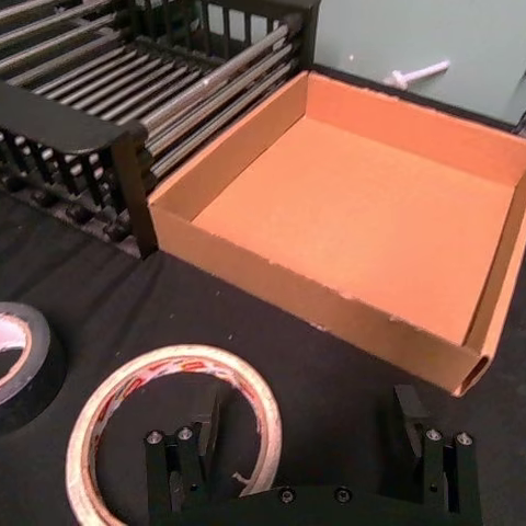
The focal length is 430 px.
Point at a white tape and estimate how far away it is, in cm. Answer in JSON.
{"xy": [180, 358], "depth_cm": 22.0}
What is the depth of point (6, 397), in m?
0.183
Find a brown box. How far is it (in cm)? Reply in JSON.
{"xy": [372, 213], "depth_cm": 30.8}
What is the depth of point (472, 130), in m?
0.323
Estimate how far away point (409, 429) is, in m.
0.161
